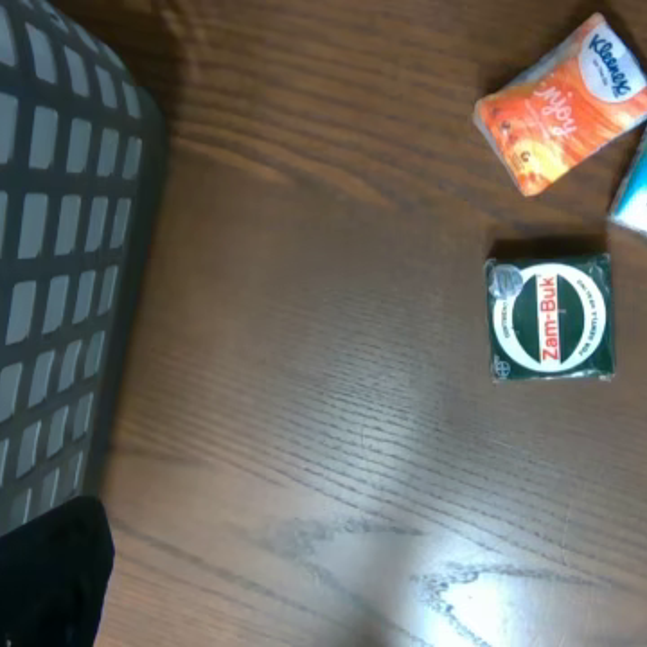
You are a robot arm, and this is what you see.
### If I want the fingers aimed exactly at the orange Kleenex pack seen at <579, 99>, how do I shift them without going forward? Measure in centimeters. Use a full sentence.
Before approaching the orange Kleenex pack seen at <579, 99>, the arm must first move 8.9 cm right and 4.7 cm up.

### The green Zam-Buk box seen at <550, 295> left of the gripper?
No.

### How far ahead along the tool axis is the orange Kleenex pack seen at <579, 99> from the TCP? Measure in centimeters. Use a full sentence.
Along the tool axis, the orange Kleenex pack seen at <579, 99> sits beyond the tool tip by 21.6 cm.

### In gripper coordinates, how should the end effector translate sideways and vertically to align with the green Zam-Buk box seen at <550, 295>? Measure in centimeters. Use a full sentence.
To line the gripper up with the green Zam-Buk box seen at <550, 295> in its own frame, it should move 8.3 cm right and 4.4 cm down.

